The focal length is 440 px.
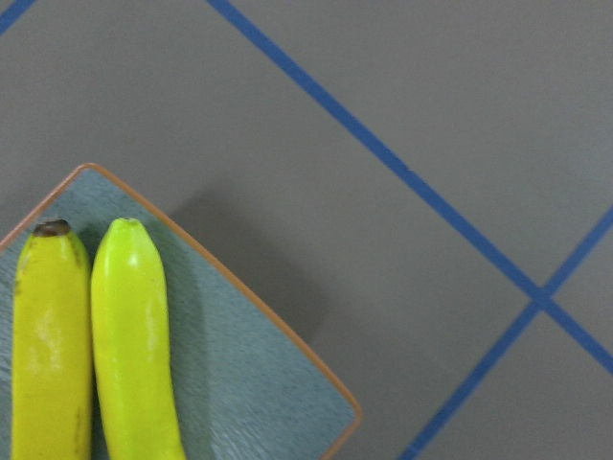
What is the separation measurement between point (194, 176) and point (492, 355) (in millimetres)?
242

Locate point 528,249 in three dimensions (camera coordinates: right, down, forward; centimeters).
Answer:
(15.8, 1.3, 31.7)

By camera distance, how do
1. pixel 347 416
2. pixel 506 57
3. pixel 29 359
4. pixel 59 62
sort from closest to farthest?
1. pixel 29 359
2. pixel 347 416
3. pixel 59 62
4. pixel 506 57

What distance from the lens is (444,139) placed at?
0.32 m

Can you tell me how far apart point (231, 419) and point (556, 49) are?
33.5 cm

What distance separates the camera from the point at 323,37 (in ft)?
1.02

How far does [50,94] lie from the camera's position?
299mm

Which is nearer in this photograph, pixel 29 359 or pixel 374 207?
pixel 29 359

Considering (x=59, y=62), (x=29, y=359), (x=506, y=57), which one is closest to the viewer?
(x=29, y=359)

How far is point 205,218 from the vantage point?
0.30 m

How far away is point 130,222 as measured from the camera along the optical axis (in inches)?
8.93

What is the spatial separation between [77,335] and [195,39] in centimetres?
20.7

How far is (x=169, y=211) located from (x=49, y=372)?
12.4cm

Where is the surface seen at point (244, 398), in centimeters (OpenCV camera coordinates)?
(-3.4, 9.3, 24.8)

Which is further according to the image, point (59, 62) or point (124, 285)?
point (59, 62)

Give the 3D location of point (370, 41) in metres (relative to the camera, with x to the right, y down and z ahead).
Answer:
(0.045, -0.134, 0.314)

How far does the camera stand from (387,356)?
308 millimetres

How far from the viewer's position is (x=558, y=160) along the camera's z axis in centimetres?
32.1

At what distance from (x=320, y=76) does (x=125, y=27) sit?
0.450 feet

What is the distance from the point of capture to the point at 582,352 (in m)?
0.32

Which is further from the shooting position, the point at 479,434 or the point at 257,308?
the point at 479,434

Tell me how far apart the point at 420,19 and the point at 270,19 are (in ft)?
0.35

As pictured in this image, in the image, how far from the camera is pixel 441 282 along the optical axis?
312mm
